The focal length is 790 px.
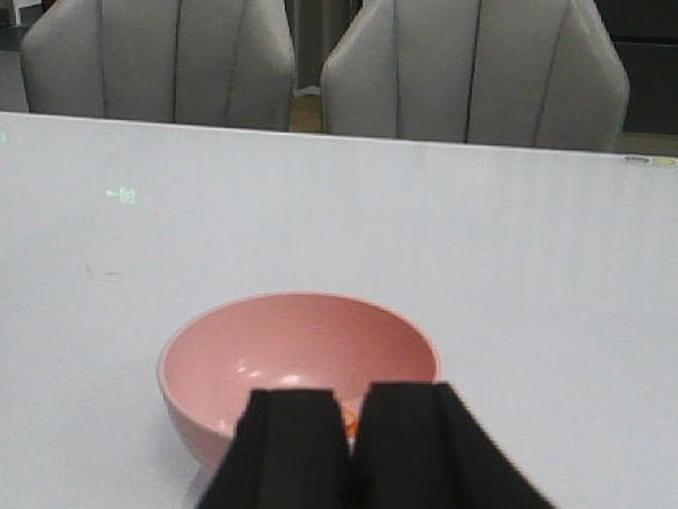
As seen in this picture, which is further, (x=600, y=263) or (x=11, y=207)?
(x=11, y=207)

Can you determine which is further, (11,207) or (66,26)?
(66,26)

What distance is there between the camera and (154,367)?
476 millimetres

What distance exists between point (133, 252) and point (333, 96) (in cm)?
68.8

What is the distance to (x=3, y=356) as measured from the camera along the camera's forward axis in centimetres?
48.4

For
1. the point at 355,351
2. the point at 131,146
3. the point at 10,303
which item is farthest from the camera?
the point at 131,146

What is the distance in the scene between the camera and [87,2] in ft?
4.477

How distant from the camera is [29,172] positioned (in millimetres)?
790

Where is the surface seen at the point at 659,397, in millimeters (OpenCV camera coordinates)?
(186, 83, 464)

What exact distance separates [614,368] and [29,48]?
1.162 metres

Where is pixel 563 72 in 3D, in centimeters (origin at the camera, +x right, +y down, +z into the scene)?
(35.3, -28.6, 123.8)

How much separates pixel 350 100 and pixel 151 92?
40.1cm

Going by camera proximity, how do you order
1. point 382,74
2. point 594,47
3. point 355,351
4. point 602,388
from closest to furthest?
point 355,351 < point 602,388 < point 594,47 < point 382,74

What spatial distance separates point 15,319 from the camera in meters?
0.524

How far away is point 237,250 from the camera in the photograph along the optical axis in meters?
0.633

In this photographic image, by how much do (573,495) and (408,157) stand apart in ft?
1.726

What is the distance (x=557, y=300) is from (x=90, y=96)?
1.062 meters

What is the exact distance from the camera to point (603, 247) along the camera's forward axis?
0.659 meters

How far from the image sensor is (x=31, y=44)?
132.5 centimetres

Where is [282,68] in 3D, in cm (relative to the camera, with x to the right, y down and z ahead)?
(-9.3, -30.4, 127.7)

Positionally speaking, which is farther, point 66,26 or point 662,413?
point 66,26

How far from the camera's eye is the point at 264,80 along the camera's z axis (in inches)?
51.12

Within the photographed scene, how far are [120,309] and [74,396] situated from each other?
101 millimetres
